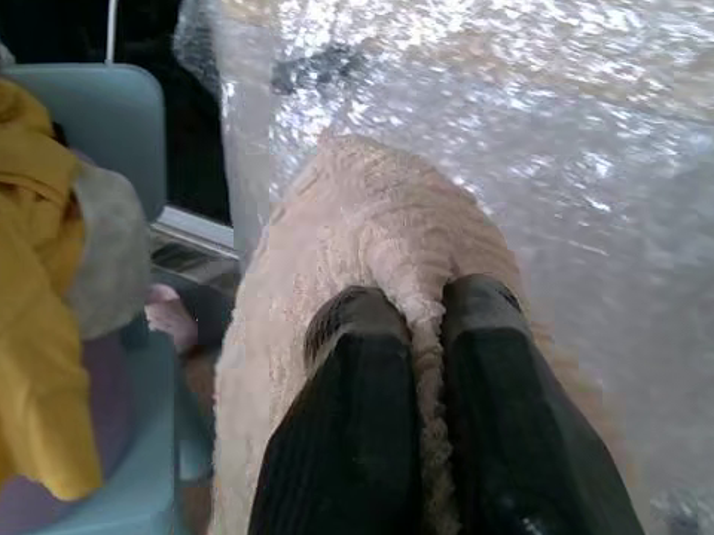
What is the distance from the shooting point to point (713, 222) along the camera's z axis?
245 mm

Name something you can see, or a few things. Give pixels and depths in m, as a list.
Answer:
- bubble-wrapped machine [603, 141]: 0.253 m
- yellow garment [0, 318]: 0.380 m

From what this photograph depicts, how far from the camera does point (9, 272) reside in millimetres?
388

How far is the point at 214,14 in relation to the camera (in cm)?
35.9

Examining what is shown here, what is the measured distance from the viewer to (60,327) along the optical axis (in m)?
0.41

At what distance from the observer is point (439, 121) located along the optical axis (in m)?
0.29

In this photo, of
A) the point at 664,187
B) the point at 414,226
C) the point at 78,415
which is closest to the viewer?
the point at 414,226

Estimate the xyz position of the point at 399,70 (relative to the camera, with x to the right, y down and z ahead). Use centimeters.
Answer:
(2.0, -9.6, 29.4)

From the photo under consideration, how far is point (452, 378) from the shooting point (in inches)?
2.73

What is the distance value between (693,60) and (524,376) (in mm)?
216

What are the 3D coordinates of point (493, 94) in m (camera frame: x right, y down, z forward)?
(0.061, -0.078, 0.271)

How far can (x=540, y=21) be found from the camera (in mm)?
251

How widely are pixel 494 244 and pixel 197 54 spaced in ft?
1.07

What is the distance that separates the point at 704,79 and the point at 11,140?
18.27 inches

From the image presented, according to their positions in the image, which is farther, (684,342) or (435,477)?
(684,342)

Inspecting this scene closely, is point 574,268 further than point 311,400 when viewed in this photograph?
Yes

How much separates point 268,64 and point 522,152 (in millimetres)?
159

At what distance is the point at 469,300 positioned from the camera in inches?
3.19
